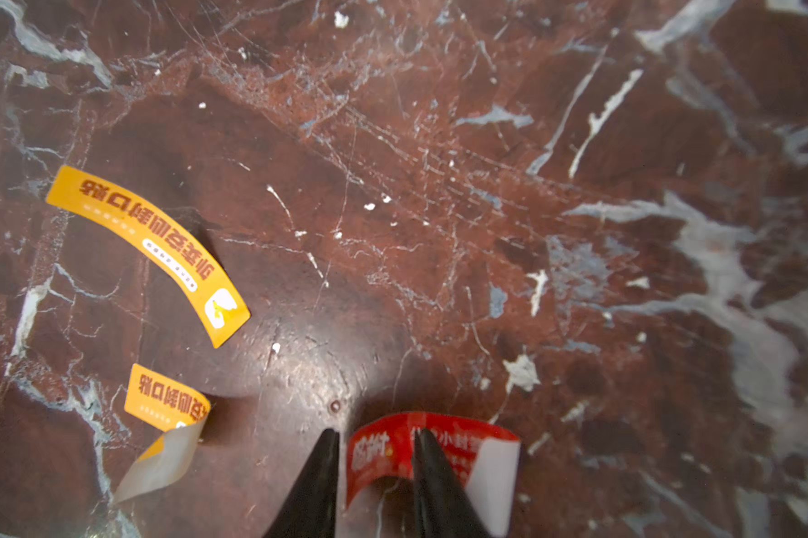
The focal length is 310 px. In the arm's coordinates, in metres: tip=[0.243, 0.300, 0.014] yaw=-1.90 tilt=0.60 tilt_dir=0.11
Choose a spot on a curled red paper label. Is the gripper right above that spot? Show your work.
Curled red paper label: at (472, 438)
Going straight down, the gripper lands at: (379, 437)
Gap right in the picture: about 0.027 m
Gap up in the picture: about 0.003 m
Picture right, in the arm's axes = (cos(yaw), sin(yaw)) = (cos(-1.90), sin(-1.90)) = (-0.323, -0.946)
Picture up, in the arm's axes = (-sin(yaw), cos(yaw)) = (0.946, -0.323)
Move = gap right * picture right + gap up * picture up = 0.027 * (-0.323, -0.946) + 0.003 * (0.946, -0.323) = (-0.006, -0.027) m
Target = tip + move = (0.243, 0.300) + (-0.006, -0.027) = (0.237, 0.273) m
Length of the move = sqrt((-0.006)^2 + (-0.027)^2) = 0.028 m
Lined up (within 0.02 m)? 0.028 >= 0.02, so no
